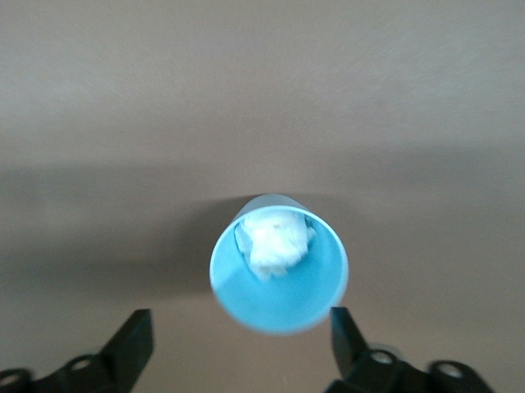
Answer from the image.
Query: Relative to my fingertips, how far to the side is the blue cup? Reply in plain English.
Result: Looks like 1.0 inches right.
